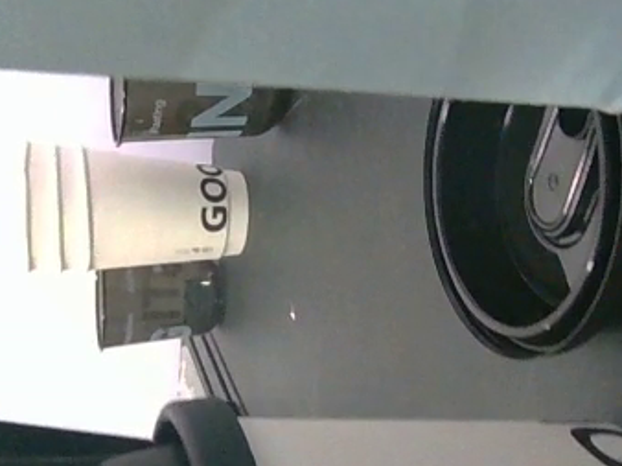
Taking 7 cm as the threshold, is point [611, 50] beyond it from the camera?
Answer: Yes
